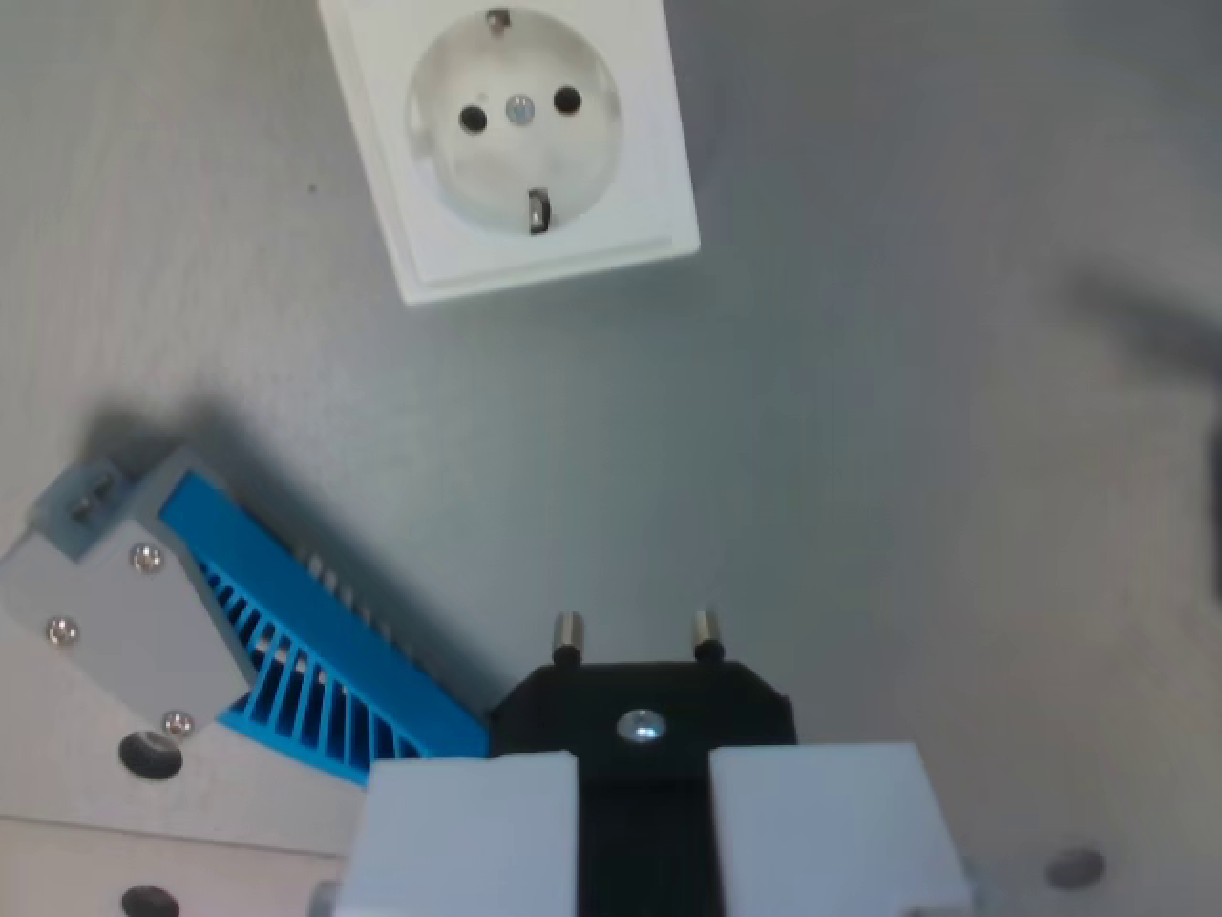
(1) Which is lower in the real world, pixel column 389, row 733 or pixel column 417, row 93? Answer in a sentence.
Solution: It's pixel column 389, row 733.
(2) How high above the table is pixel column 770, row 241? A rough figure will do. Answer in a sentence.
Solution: Its height is 0 cm.
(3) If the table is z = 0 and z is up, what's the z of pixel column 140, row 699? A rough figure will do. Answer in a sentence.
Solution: Its height is 4 cm.
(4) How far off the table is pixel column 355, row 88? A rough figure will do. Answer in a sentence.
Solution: It's 5 cm up.
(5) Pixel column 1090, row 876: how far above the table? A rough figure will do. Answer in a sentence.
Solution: It's 0 cm up.
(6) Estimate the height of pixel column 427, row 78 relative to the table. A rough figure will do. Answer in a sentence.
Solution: It's 5 cm up.
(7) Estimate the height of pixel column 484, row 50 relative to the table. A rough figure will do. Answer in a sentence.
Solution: Its height is 4 cm.
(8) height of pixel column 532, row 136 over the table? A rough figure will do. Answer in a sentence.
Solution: Its height is 3 cm.
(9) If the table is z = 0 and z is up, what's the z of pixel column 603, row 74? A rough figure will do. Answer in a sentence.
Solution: Its height is 5 cm.
